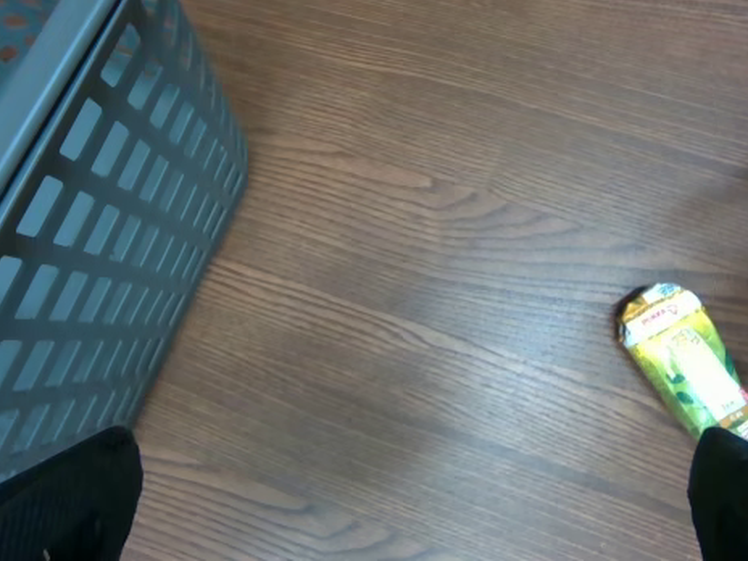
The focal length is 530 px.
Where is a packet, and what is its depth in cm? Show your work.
Pixel: (669, 337)
Opposite edges: (665, 400), (727, 355)
Size in the image = √((727 - 665)² + (400 - 355)²) = 77 px
Actual size ≈ 5.5 cm
Distance from the camera = focal length · actual size / size in the image = 530 · 5.5 / 77 = 37.9 cm
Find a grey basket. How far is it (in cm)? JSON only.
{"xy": [68, 147], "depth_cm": 21.8}
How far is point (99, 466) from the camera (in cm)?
8.3
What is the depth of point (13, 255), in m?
0.21
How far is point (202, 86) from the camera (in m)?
0.30
